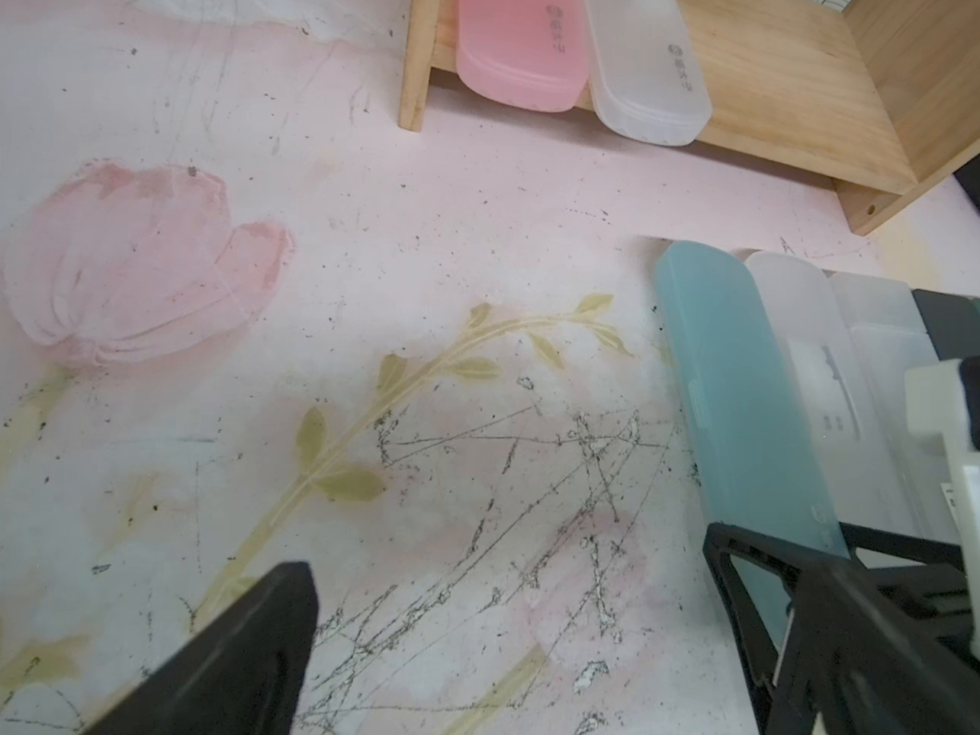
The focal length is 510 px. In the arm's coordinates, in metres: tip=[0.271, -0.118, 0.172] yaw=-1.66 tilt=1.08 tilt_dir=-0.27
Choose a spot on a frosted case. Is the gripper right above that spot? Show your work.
Frosted case: at (639, 28)
Where the gripper would land: (441, 631)
Error right in the picture ≈ 0.074 m
Error up in the picture ≈ 0.305 m
Picture right, in the arm's axes = (cos(yaw), sin(yaw)) = (cos(-1.66), sin(-1.66)) = (-0.089, -0.996)
Picture up, in the arm's axes = (-sin(yaw), cos(yaw)) = (0.996, -0.089)
Move = error right × picture right + error up × picture up = 0.074 × (-0.089, -0.996) + 0.305 × (0.996, -0.089) = (0.297, -0.101) m
Target = tip + move = (0.271, -0.118) + (0.297, -0.101) = (0.568, -0.219) m
Distance to move = √(0.297² + (-0.101)²) = 0.314 m
Lined up (within 0.02 m)? 0.314 ≥ 0.02, so no
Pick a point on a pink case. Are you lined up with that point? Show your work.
Pink case: at (515, 3)
Where the gripper would land: (441, 631)
Error right in the picture ≈ -0.006 m (measured parallel to the ground, though from here the point appears right of the landing spot)
Error up in the picture ≈ 0.285 m
Picture right, in the arm's axes = (cos(yaw), sin(yaw)) = (cos(-1.66), sin(-1.66)) = (-0.089, -0.996)
Picture up, in the arm's axes = (-sin(yaw), cos(yaw)) = (0.996, -0.089)
Move = error right × picture right + error up × picture up = -0.006 × (-0.089, -0.996) + 0.285 × (0.996, -0.089) = (0.284, -0.019) m
Target = tip + move = (0.271, -0.118) + (0.284, -0.019) = (0.555, -0.137) m
Distance to move = √(0.284² + (-0.019)²) = 0.285 m
Lined up (within 0.02 m)? 0.285 ≥ 0.02, so no
